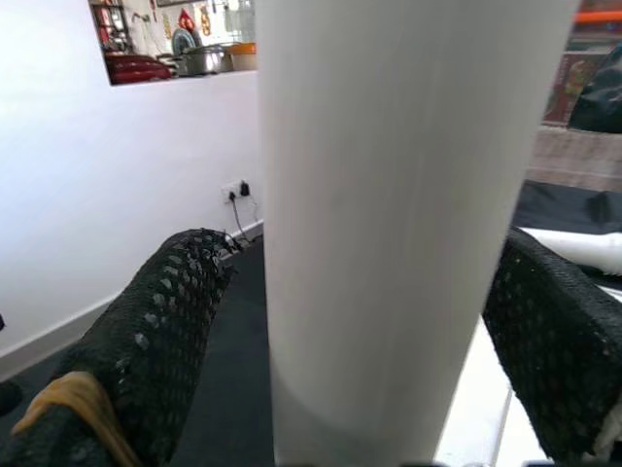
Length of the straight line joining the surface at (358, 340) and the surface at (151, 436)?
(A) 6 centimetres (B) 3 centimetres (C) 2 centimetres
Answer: (B) 3 centimetres
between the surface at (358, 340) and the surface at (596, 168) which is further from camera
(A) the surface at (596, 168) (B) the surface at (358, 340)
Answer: (A) the surface at (596, 168)
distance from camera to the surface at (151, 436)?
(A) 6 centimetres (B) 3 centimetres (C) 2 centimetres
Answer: (A) 6 centimetres
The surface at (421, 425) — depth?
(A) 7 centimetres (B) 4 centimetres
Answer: (A) 7 centimetres
